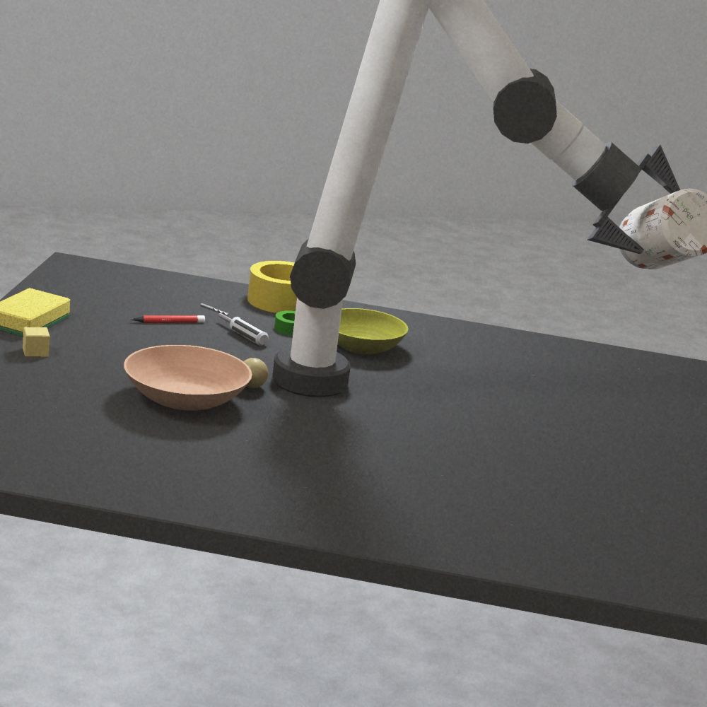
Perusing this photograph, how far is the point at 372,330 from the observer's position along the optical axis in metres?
2.360

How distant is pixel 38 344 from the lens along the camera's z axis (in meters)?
2.141

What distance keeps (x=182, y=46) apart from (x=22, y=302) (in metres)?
3.188

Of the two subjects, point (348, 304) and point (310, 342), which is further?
point (348, 304)

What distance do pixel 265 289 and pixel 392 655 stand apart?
93.0 centimetres

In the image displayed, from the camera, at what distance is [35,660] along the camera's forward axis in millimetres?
2871

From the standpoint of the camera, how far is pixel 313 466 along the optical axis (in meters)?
1.937

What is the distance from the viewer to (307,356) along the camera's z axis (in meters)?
2.133

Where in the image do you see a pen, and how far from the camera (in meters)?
(171, 319), 2.318 meters

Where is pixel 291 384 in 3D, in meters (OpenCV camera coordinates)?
(-0.082, 0.041, 2.130)

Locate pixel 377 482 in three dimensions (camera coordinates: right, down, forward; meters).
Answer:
(0.028, 0.153, 1.917)

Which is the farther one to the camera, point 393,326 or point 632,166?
point 393,326

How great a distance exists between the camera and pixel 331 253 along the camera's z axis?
2.068 m

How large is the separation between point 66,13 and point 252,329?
3.144 metres

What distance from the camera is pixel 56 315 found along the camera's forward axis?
2.260m

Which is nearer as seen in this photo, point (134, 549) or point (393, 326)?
point (393, 326)

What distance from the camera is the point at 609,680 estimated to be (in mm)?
3040

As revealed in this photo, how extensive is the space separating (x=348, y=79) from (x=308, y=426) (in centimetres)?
361.4
